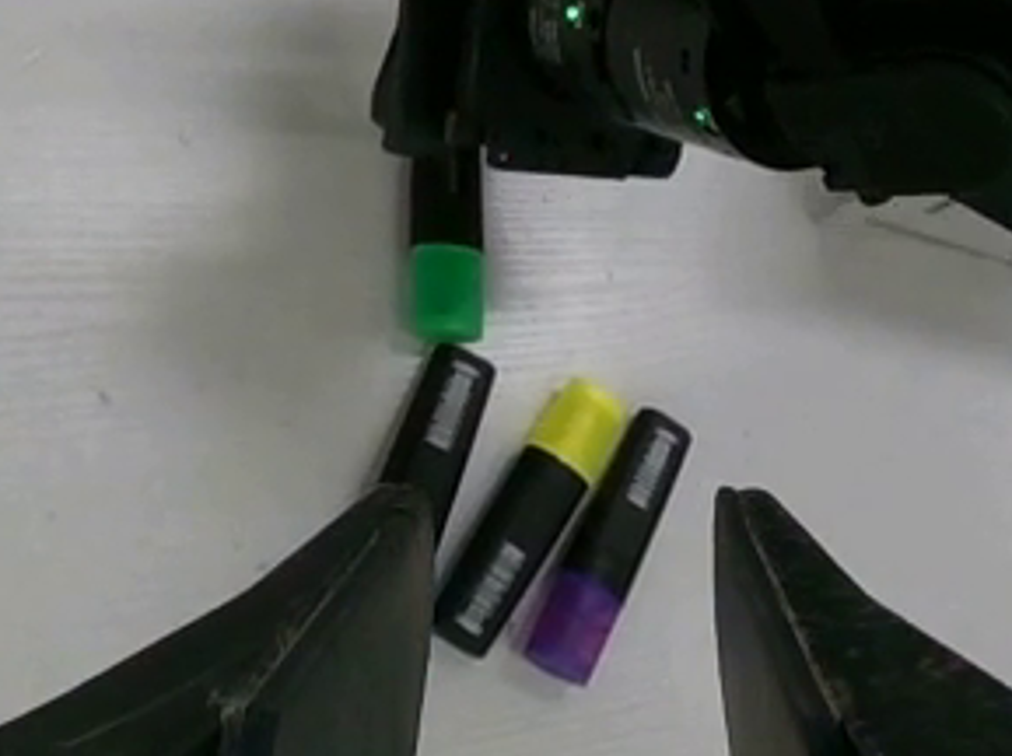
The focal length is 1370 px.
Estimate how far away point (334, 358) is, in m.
0.470
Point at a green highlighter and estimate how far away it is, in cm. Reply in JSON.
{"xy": [446, 183], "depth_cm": 48.6}
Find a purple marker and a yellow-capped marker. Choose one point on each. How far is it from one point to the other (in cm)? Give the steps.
Purple marker: at (618, 526), depth ≈ 48.9 cm
Yellow-capped marker: at (530, 509), depth ≈ 47.5 cm
Difference in the image plane ≈ 3.1 cm
Depth difference = 48.9 - 47.5 = 1.4 cm
Total distance = sqrt(difference in the image plane^2 + depth difference^2) = sqrt(3.1^2 + 1.4^2) = 3.4 cm
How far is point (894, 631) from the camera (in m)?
0.099
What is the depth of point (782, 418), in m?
0.552
